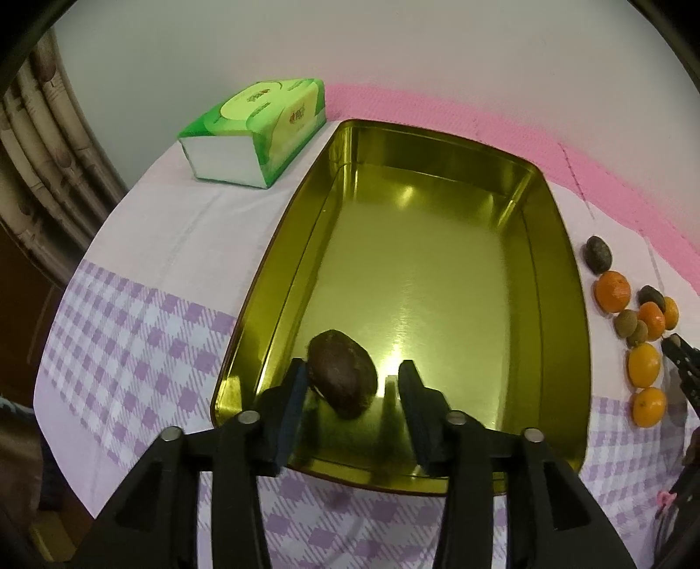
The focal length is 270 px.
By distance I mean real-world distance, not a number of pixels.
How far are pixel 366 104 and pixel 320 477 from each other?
387 mm

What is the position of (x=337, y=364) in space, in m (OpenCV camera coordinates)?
(-0.006, 0.030, 0.114)

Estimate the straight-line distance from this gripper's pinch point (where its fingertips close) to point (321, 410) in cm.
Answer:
3.2

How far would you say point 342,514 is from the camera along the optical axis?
0.360ft

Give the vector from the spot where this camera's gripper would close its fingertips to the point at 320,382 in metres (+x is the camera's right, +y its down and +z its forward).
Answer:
(-0.013, 0.002, -0.020)

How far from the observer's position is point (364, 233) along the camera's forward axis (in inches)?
7.43

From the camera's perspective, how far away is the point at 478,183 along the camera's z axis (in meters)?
0.21

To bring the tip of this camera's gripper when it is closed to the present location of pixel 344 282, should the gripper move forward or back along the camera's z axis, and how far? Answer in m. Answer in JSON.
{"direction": "forward", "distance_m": 0.040}

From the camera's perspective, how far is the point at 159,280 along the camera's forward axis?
0.17 m

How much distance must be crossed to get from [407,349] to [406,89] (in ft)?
1.27

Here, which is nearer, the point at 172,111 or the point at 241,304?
the point at 241,304

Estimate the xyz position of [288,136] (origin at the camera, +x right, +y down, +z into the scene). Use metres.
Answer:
(-0.057, -0.144, 0.208)

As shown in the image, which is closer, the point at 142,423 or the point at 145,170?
the point at 142,423

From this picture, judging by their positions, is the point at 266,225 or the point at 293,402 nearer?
the point at 293,402

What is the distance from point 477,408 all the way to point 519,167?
7.65 inches

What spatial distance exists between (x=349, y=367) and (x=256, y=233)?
0.422 feet

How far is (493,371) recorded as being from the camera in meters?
0.14

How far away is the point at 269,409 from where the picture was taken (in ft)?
0.27

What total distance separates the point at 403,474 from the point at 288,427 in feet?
0.27

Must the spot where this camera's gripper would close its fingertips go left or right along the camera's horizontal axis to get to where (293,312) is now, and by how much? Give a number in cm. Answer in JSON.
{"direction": "left", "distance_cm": 3.5}

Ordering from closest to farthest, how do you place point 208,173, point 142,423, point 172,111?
1. point 142,423
2. point 208,173
3. point 172,111

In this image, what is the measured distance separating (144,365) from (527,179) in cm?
33.6

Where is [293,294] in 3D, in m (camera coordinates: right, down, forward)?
(-0.035, -0.001, 0.164)

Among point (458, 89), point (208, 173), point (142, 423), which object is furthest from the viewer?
point (458, 89)

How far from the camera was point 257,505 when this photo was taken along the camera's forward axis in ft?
0.15

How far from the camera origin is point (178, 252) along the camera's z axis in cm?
18.4

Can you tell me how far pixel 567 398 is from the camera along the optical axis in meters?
0.11
